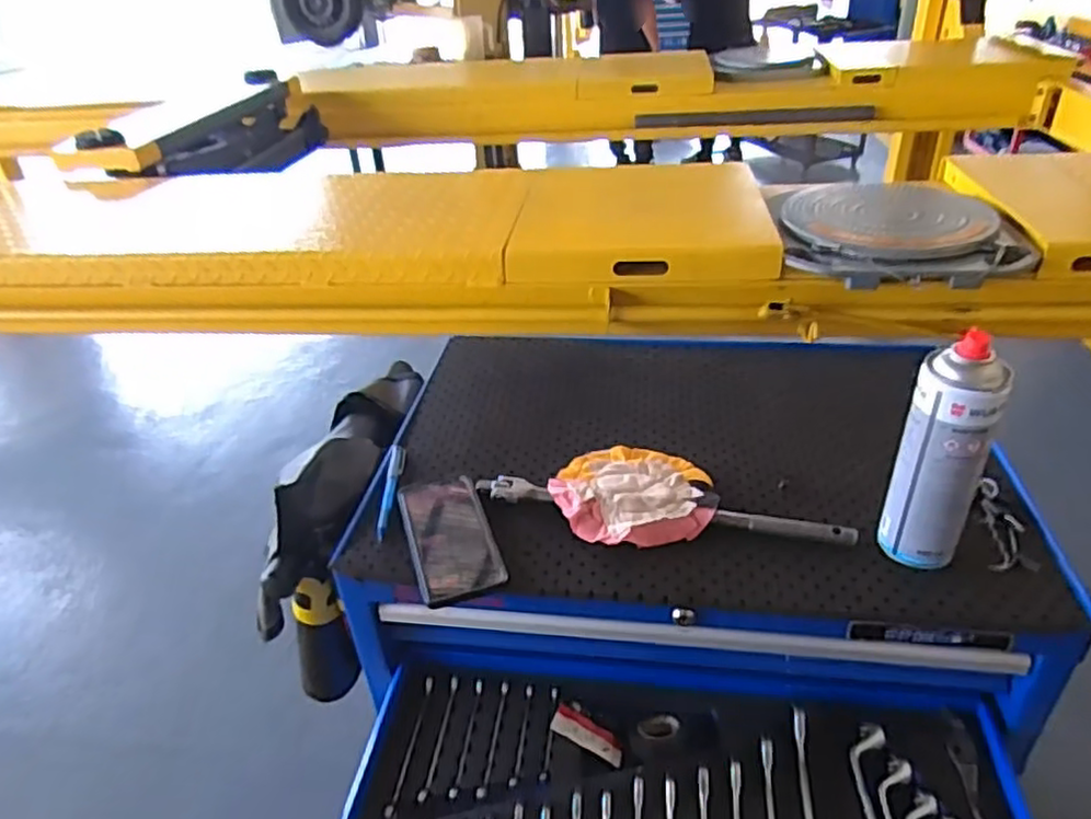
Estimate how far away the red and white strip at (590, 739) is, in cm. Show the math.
Opposite edges: (553, 713), (622, 753)
Real span ≈ 7.7 cm
Span in pixels = sqrt((622 - 553)^2 + (753 - 713)^2) = 80 px
Focal length ≈ 740 px
Distance from the camera = focal length * real span / span in pixels = 740 * 7.7 / 80 = 71.2 cm
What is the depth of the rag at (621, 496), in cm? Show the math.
Opposite edges: (550, 495), (713, 506)
Real span ≈ 16.8 cm
Span in pixels = sqrt((713 - 550)^2 + (506 - 495)^2) = 163 px
Distance from the camera = focal length * real span / span in pixels = 740 * 16.8 / 163 = 76.3 cm
